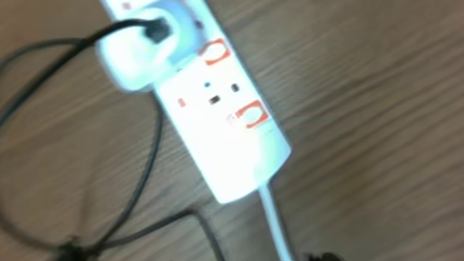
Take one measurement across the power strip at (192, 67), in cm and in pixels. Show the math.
Physical size ≈ 6.7 cm
Opposite edges: (154, 90), (231, 44)
Size in pixels = √((231 − 154)² + (90 − 44)²) = 90 px
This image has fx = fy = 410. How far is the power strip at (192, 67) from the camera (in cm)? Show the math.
Depth = focal length × physical size / size in pixels = 410 × 6.7 / 90 = 30.5 cm
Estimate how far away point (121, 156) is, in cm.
34.1
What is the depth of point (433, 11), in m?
0.305
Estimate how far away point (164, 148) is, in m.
0.335
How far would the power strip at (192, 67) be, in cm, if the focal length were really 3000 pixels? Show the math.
Depth = focal length × physical size / size in pixels = 3000 × 6.7 / 90 = 223.3 cm
